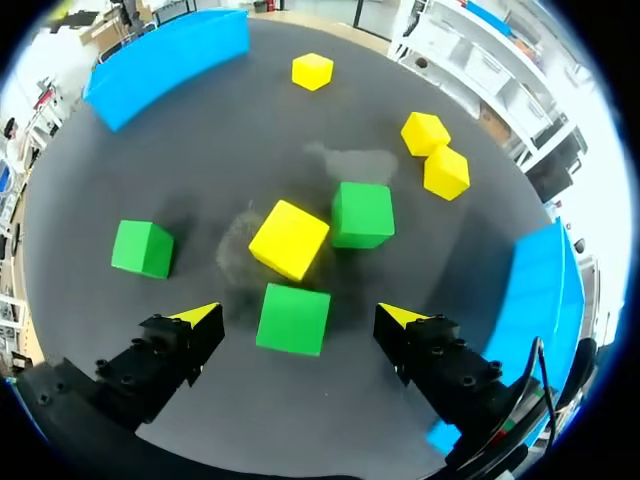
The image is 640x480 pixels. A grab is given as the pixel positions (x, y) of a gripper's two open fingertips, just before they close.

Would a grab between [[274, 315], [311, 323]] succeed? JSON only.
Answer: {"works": false, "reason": "too_narrow"}

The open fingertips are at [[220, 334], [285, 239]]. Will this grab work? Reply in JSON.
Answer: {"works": false, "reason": "slips"}

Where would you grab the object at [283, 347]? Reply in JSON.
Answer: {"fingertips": [[247, 305], [339, 325]]}

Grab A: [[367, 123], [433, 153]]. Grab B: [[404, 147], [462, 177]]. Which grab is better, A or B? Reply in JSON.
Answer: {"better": "B", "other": "finger_hits_object"}

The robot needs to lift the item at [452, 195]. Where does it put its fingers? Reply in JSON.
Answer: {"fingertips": [[399, 146], [450, 148]]}

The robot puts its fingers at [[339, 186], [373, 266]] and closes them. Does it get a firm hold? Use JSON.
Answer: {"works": true}

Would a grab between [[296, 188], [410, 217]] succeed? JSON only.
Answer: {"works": true}

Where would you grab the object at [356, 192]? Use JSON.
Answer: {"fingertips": [[357, 173], [359, 286]]}

